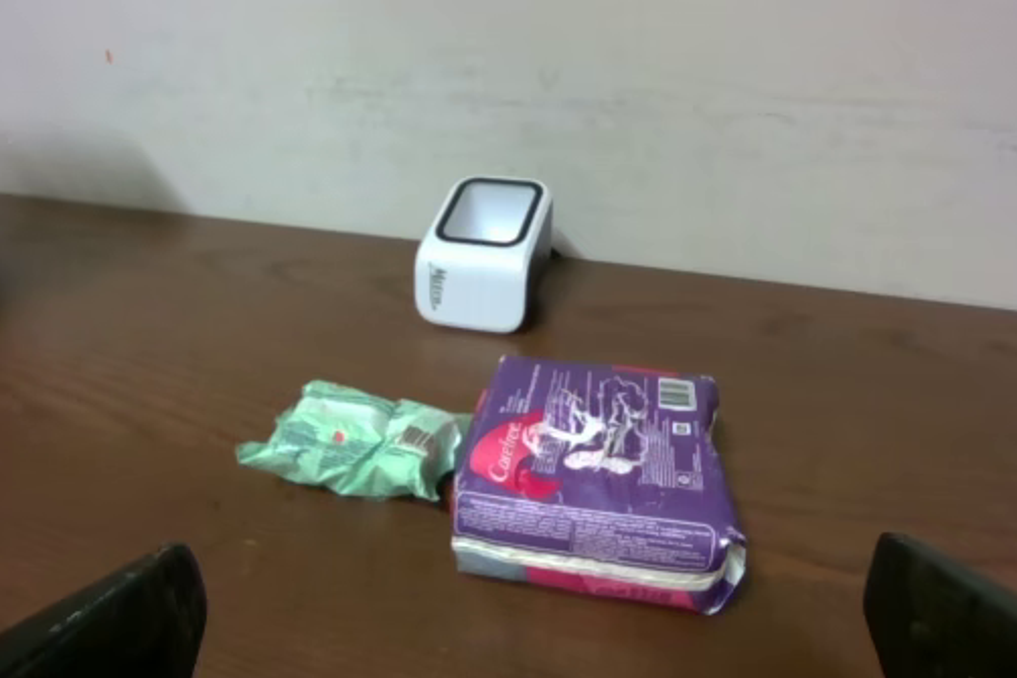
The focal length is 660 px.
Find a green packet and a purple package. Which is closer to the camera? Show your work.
Green packet: at (357, 444), depth: about 33.9 cm
Purple package: at (592, 494), depth: about 27.4 cm
Depths: 27.4 < 33.9
Answer: purple package
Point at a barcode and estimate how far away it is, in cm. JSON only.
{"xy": [677, 395], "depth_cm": 33.3}
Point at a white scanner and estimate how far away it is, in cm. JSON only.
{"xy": [483, 251], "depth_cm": 47.7}
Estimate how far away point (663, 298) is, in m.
0.552
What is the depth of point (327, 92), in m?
0.620
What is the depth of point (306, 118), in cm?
64.2
